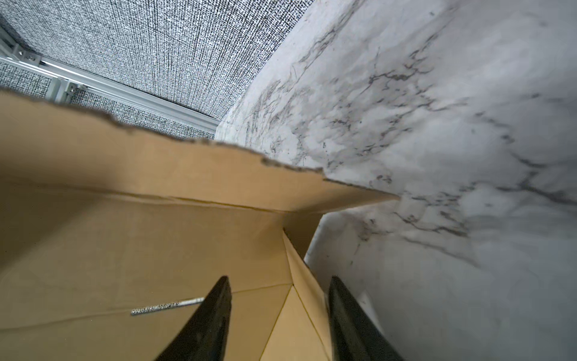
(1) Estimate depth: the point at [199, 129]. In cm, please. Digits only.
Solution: 68
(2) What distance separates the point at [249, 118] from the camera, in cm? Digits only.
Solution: 34
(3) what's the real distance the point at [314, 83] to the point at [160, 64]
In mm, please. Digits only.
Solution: 440
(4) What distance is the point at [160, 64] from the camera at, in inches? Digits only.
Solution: 18
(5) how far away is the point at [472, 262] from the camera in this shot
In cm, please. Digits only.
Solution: 7
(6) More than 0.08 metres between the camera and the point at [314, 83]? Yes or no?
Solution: Yes
